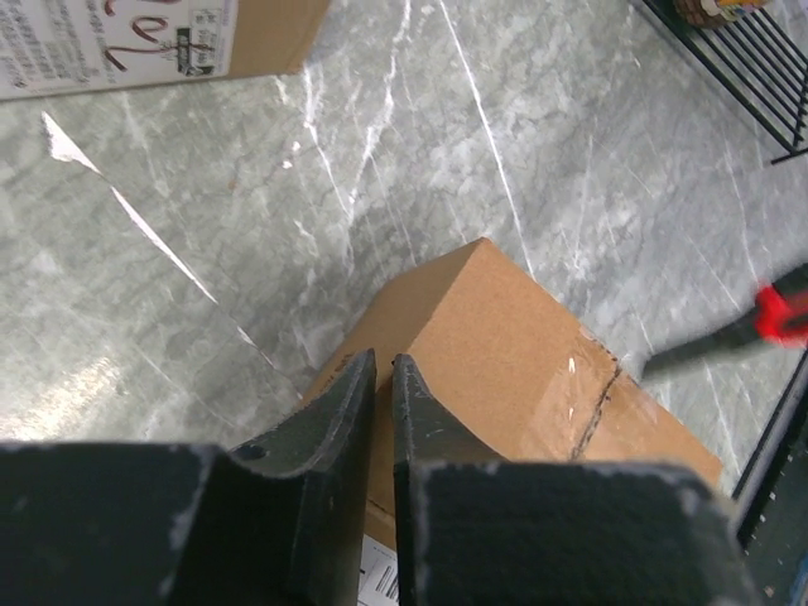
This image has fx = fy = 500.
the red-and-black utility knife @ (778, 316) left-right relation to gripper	right
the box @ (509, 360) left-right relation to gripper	right
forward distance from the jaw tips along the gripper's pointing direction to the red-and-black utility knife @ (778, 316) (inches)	0.7
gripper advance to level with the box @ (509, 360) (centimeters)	1.0
